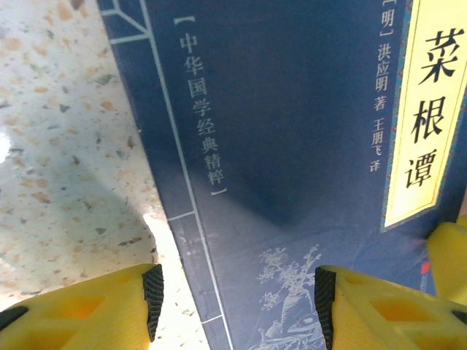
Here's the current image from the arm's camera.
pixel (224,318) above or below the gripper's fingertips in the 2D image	Below.
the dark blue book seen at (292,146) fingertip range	5 cm.
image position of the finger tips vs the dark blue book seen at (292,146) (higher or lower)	Lower.
